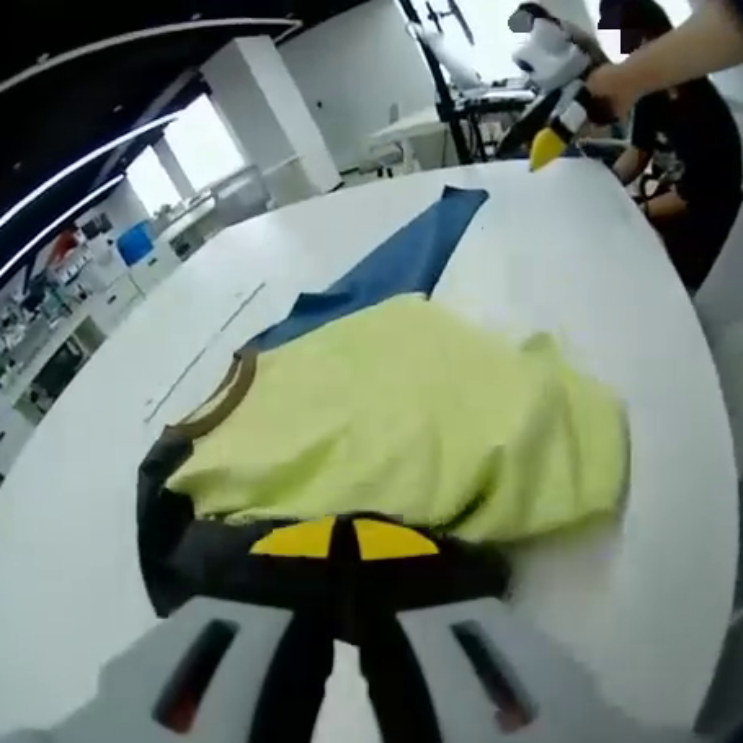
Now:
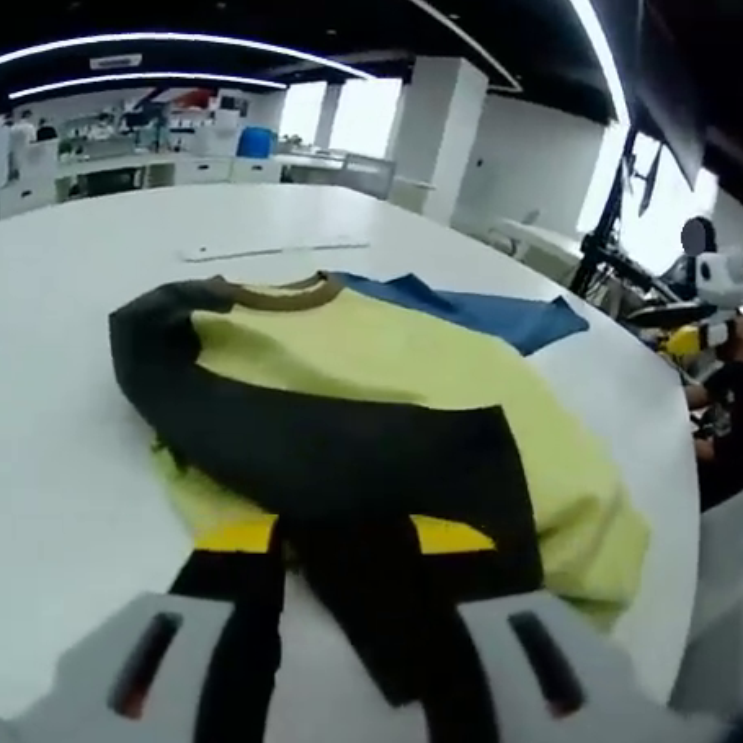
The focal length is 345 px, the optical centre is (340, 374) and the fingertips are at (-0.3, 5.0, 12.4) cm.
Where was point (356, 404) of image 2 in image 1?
[301, 478]
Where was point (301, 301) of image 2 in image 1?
[233, 397]
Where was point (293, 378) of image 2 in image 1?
[251, 487]
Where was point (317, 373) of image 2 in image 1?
[264, 470]
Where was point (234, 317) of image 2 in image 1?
[193, 461]
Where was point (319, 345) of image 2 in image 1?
[259, 438]
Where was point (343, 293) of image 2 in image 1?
[259, 360]
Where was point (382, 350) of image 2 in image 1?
[307, 394]
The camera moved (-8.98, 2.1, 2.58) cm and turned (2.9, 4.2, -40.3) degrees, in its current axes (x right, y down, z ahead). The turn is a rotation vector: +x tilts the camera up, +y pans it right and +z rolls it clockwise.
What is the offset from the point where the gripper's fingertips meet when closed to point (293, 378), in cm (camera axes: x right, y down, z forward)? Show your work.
Match in image 1: (251, 487)
Lens distortion: too large to triangulate
Estimated depth ≈ 19.3 cm
Right of the camera = (x - centre x) * depth / focal length = (293 - 340) * 19.3 / 345 = -2.6 cm
Down from the camera = (y - centre y) * depth / focal length = (378 - 374) * 19.3 / 345 = 0.2 cm
From the fingertips = (right, down, depth) - fingertips = (-2.6, 0.2, 19.3) - (-0.3, 5.0, 12.4) = (-2.3, -4.8, 6.9) cm
Is that point where the fingertips would close? no
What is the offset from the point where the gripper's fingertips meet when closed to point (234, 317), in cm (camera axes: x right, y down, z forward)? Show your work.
Match in image 1: (193, 461)
Lens distortion: too large to triangulate
Estimated depth ≈ 22.0 cm
Right of the camera ≈ -7.0 cm
Down from the camera ≈ -3.8 cm
From the fingertips = (right, down, depth) - fingertips = (-7.0, -3.8, 22.0) - (-0.3, 5.0, 12.4) = (-6.7, -8.8, 9.6) cm
Is that point where the fingertips would close? no
